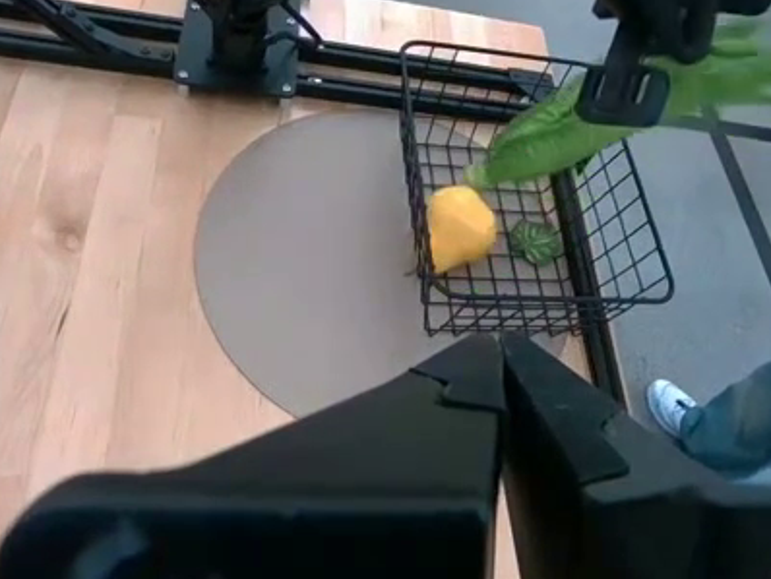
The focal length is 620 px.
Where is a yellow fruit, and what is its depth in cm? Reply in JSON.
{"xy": [462, 225], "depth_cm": 59.0}
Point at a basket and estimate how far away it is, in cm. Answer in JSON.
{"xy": [524, 208], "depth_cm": 70.7}
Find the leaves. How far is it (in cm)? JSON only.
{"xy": [748, 60], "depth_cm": 41.1}
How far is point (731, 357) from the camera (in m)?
1.76
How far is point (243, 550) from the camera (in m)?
0.03
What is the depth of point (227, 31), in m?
0.63
